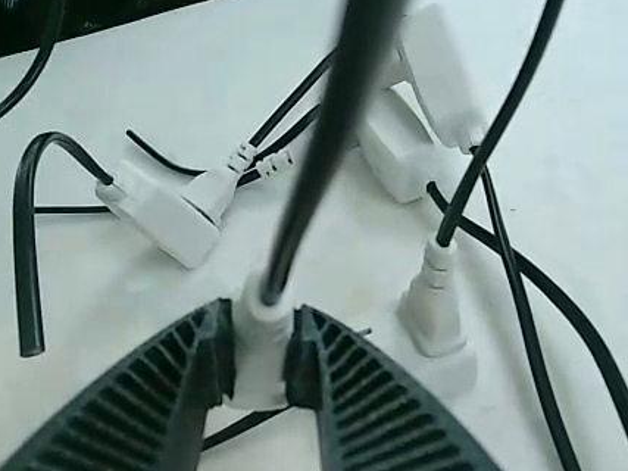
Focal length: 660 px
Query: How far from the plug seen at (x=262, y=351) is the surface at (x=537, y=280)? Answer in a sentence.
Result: From the surface at (x=537, y=280) to the plug seen at (x=262, y=351) it is 135 millimetres.
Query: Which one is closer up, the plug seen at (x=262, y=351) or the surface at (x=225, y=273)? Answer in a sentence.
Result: Out of the plug seen at (x=262, y=351) and the surface at (x=225, y=273), closest to the camera is the plug seen at (x=262, y=351).
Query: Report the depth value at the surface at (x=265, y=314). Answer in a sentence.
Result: Looking through the camera, the surface at (x=265, y=314) is about 123 millimetres away.
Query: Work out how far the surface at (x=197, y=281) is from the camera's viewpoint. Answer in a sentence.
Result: The distance from the camera to the surface at (x=197, y=281) comes out to 274 millimetres.
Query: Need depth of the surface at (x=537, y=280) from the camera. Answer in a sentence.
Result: The image puts the surface at (x=537, y=280) at a depth of 232 millimetres.
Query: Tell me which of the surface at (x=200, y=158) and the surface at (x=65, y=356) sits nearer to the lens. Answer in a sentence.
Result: The nearer to the camera, of the surface at (x=200, y=158) and the surface at (x=65, y=356), is the surface at (x=65, y=356).
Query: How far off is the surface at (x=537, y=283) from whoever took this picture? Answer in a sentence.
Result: The surface at (x=537, y=283) has a depth from the camera of 232 millimetres.
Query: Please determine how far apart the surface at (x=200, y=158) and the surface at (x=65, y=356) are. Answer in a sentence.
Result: Taking depth into account, the surface at (x=200, y=158) and the surface at (x=65, y=356) are 114 millimetres apart.
